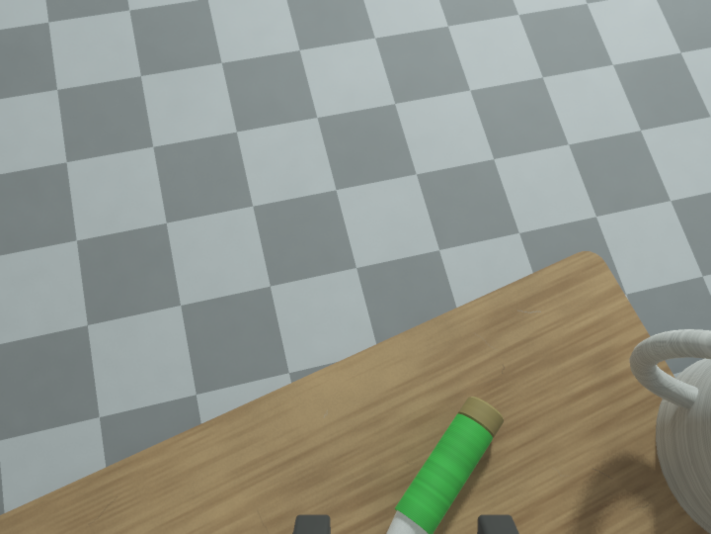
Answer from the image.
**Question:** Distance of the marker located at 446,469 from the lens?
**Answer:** 269 mm or so.

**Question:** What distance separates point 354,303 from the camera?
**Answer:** 308 mm or so.

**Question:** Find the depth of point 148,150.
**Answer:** Roughly 325 mm.

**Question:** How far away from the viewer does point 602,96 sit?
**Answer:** About 355 mm from the camera.

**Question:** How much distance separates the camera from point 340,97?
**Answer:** I'd say 343 mm.

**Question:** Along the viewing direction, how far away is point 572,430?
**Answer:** Depth: 295 mm.

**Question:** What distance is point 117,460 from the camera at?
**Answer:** I'd estimate 279 mm.

